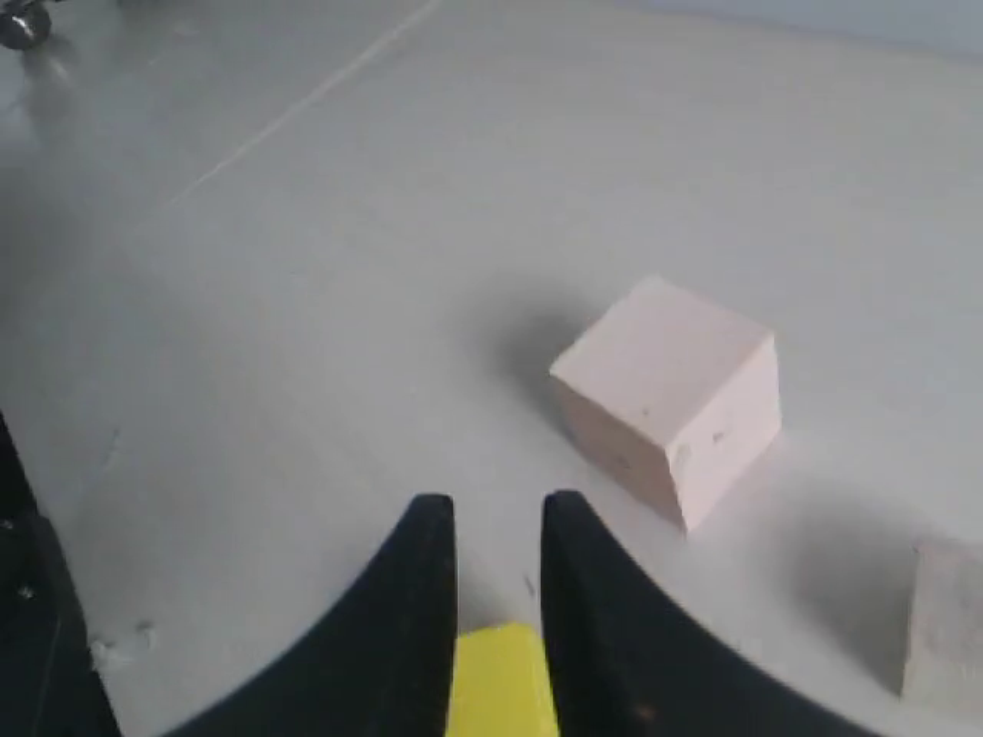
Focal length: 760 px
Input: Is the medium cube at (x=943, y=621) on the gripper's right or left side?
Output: Right.
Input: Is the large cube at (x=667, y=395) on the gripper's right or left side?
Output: Right.
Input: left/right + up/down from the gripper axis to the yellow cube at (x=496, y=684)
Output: 0.3 cm to the right; 17.8 cm down.
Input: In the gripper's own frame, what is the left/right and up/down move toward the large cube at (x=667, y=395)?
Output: 8.7 cm to the right; 7.9 cm down.
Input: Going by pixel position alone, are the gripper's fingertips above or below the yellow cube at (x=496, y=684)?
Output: Above.
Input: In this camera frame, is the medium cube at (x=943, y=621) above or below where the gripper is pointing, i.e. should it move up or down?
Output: Down.
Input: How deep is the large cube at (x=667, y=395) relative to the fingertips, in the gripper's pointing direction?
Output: Approx. 23.1 cm.
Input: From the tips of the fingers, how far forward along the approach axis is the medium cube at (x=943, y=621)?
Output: Approx. 13.7 cm.
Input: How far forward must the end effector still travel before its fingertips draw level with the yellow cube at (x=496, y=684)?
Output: Approx. 15.2 cm.
